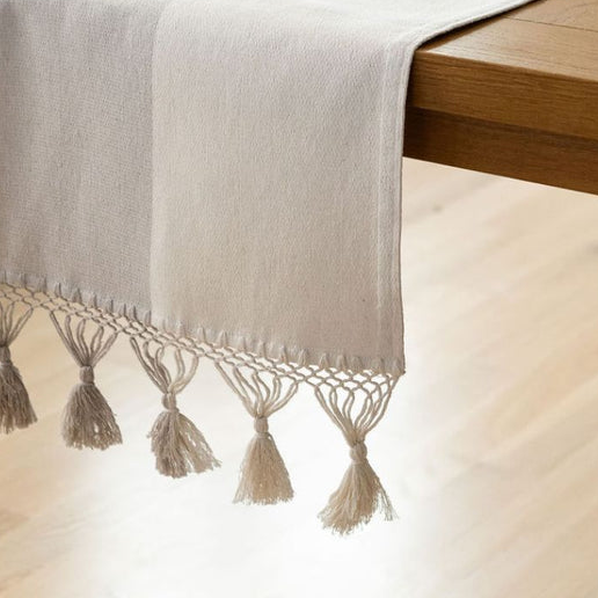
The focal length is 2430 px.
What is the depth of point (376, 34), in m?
1.535
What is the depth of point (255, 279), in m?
1.594
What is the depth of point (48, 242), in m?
1.706
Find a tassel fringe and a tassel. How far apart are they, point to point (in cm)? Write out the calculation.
Tassel fringe: at (173, 425), depth ≈ 171.6 cm
Tassel: at (361, 472), depth ≈ 161.0 cm
Offset across the image ≈ 12.8 cm
Depth offset = 171.6 - 161.0 = 10.6 cm
Straight-line distance = sqrt(offset across the image^2 + depth offset^2) = sqrt(12.8^2 + 10.6^2) = 16.6 cm
